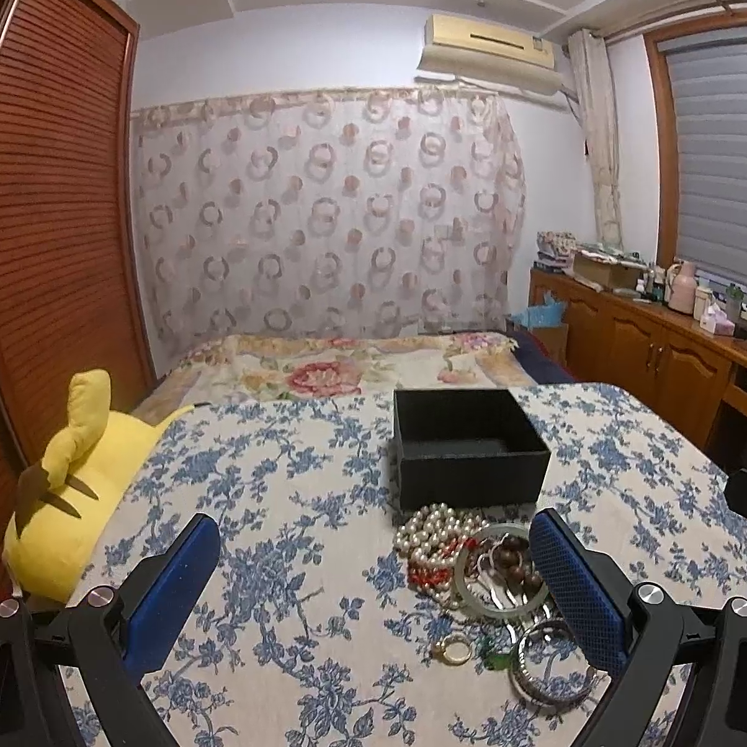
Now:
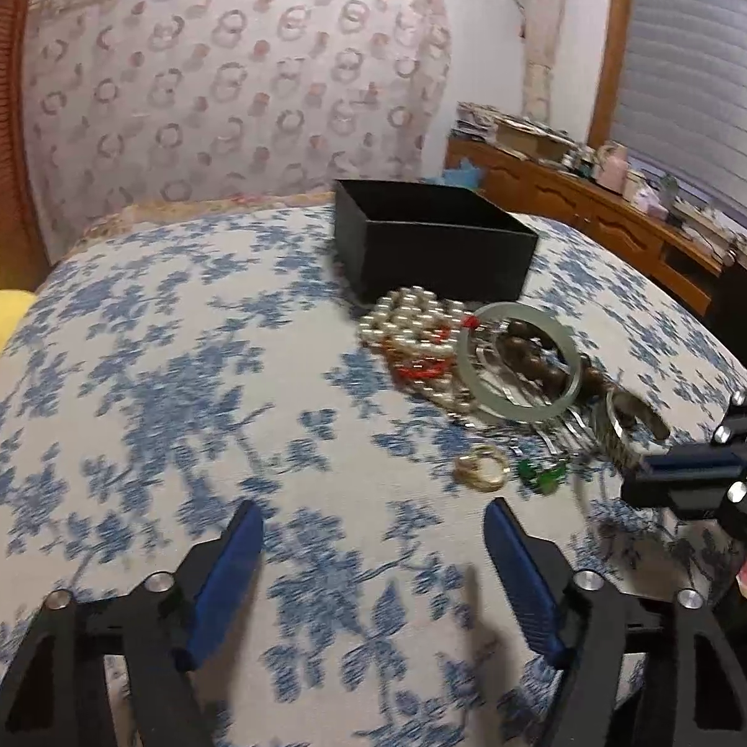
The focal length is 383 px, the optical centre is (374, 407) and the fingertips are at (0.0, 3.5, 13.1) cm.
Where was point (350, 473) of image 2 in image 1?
[364, 643]
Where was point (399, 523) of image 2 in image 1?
[385, 677]
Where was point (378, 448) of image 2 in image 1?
[386, 629]
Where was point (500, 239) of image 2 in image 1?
[514, 462]
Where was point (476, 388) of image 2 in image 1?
[465, 593]
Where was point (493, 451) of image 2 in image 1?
[465, 638]
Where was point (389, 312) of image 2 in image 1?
[417, 526]
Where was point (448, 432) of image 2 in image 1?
[437, 622]
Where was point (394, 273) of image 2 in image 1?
[430, 487]
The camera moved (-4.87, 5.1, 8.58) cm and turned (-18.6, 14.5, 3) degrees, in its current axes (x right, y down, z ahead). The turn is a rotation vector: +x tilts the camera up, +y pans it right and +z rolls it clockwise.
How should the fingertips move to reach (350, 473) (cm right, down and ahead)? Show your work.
Match in image 1: (364, 643)
Lens distortion: noticeable, but triangulation still works here
Corrected for the turn = (364, 643) rotated by (18.6, -14.5, -3) degrees = (280, 503)
Disparity in x = 280 − 350 = -70 px
Pixels from centre = 280 − 374 = -94 px
Depth = (focal length × move right − pixels from centre × move ahead) ÷ disparity = (383 × (-4.87) − (-94) × 8.58) ÷ (-70) = (-1865.21 − (-806.52)) ÷ (-70) = -1058.69 ÷ (-70) = 15.1 cm
Right of the camera = (x − centre x) × depth ÷ focal length = (350 − 374) × 15.1 ÷ 383 = -0.9 cm
Down from the camera = (y − centre y) × depth ÷ focal length = (473 − 407) × 15.1 ÷ 383 = 2.6 cm
Offset = (right, down, depth) − fingertips = (-0.9, 2.6, 15.1) − (0.0, 3.5, 13.1) = (-0.9, -0.9, 2.0) cm
Would closing now pinch that exact spot? no
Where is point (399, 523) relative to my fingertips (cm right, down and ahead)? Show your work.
Match in image 1: (385, 677)
Lens distortion: too large to triangulate
Estimated depth ≈ 14.0 cm
Right of the camera ≈ 0.9 cm
Down from the camera ≈ 4.4 cm
Offset = (right, down, depth) − fingertips = (0.9, 4.4, 14.0) − (0.0, 3.5, 13.1) = (0.9, 0.9, 0.9) cm
Would closing now pinch that exact spot? maybe
